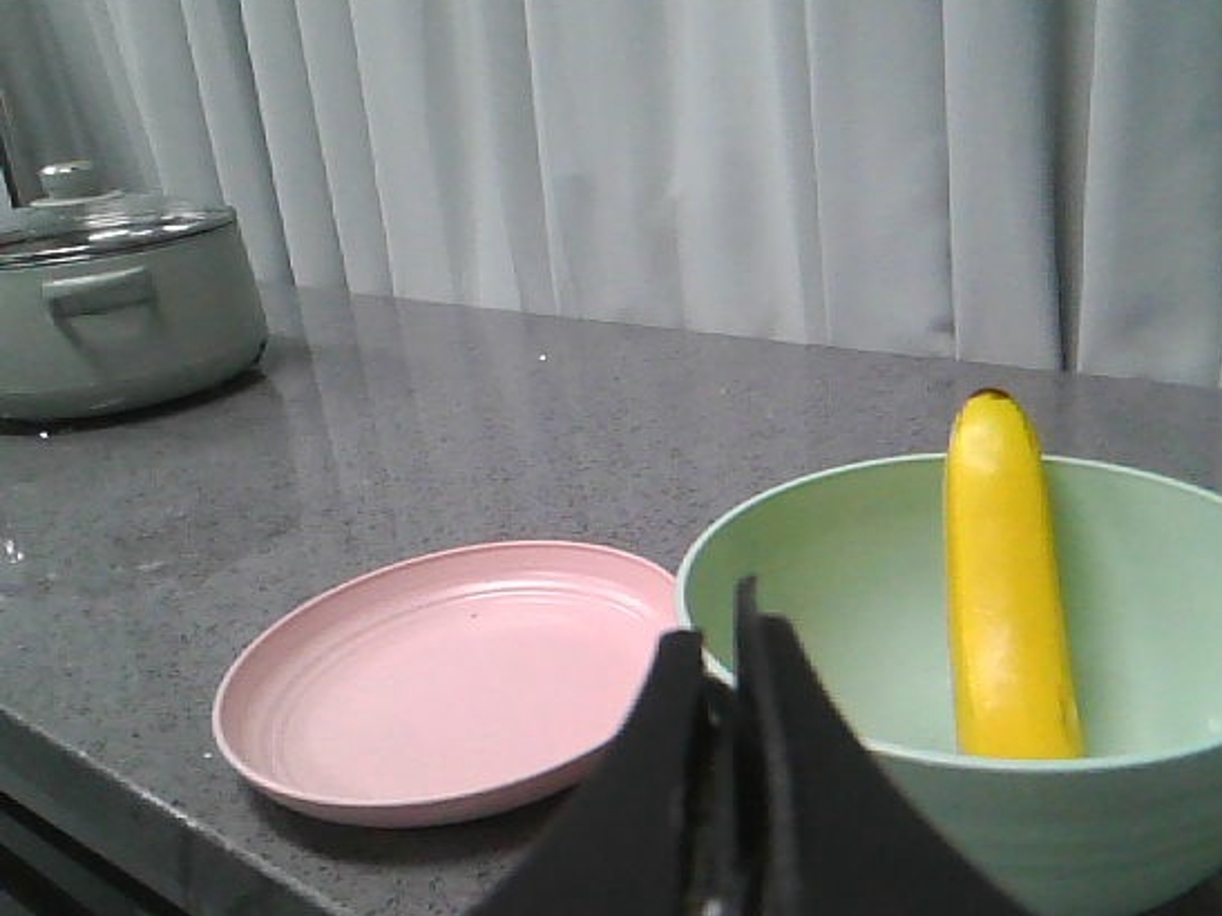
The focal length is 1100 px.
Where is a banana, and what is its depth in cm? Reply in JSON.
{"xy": [1006, 593], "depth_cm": 38.4}
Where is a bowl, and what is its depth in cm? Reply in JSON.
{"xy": [1162, 794], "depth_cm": 26.9}
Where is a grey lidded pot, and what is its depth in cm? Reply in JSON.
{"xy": [112, 309], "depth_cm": 87.7}
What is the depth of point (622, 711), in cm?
45.3
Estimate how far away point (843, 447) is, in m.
0.729
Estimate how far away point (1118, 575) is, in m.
0.415
